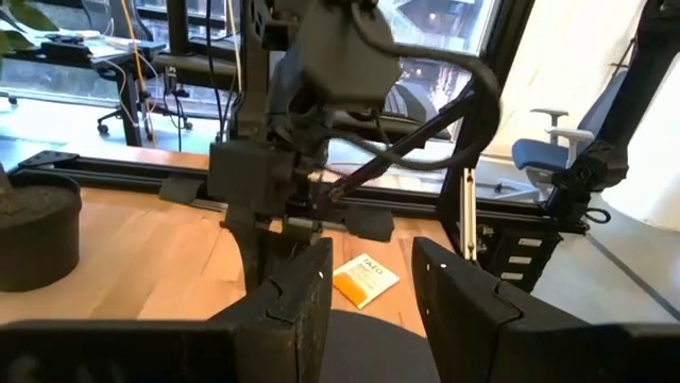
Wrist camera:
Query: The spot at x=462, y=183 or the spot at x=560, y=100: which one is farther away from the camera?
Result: spot at x=560, y=100
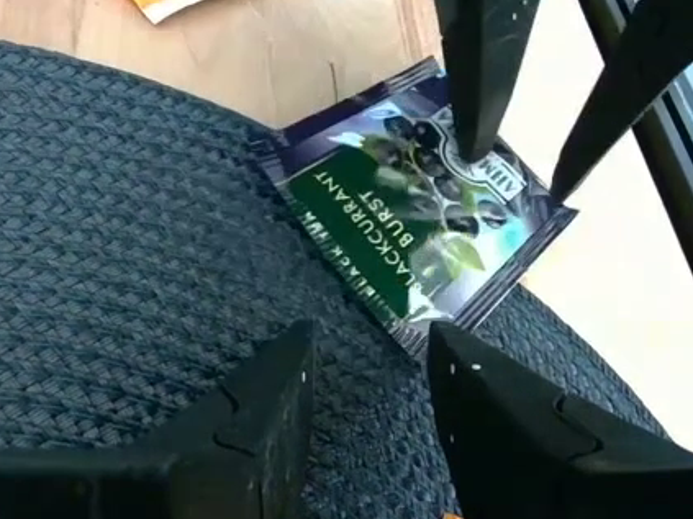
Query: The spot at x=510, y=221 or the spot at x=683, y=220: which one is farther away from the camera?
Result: spot at x=683, y=220
